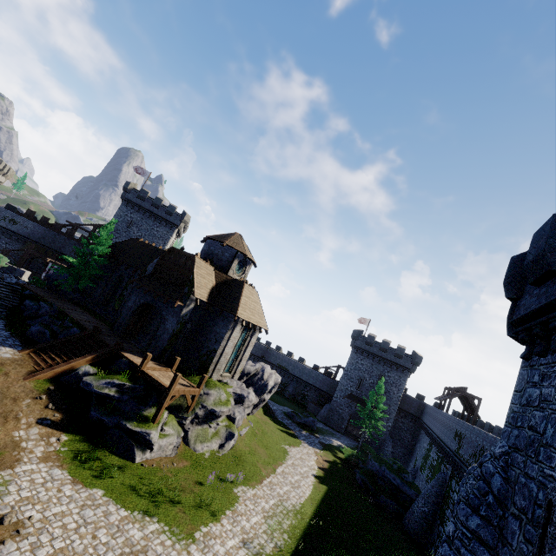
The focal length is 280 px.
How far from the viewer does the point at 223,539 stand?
44.6 feet

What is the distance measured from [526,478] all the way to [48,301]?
32.2m

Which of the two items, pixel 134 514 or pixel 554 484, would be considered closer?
pixel 554 484

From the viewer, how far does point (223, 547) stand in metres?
13.1

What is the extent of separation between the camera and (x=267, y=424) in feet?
105

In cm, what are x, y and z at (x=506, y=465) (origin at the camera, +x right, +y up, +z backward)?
(648, -530, -788)

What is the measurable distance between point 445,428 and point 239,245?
2778cm

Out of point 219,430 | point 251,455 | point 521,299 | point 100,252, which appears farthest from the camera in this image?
point 100,252

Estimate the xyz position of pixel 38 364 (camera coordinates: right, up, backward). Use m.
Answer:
(-15.15, -5.47, -17.59)

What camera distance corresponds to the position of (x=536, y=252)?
8.37 m

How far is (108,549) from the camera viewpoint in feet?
34.7

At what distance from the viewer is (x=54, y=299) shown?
86.3 ft

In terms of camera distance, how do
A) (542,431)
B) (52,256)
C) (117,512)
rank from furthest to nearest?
(52,256), (117,512), (542,431)

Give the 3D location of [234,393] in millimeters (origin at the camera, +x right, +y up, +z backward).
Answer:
(-3833, -10261, -24781)

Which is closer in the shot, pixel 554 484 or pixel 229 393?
pixel 554 484

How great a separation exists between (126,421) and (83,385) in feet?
11.2

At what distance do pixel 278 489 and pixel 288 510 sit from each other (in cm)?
197

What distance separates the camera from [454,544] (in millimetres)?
7828

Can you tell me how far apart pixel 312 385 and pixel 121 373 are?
4191cm

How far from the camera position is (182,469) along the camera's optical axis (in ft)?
56.7

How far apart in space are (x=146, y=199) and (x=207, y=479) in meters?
45.0

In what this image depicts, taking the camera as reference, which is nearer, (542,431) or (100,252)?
(542,431)

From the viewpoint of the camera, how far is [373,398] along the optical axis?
3966 centimetres
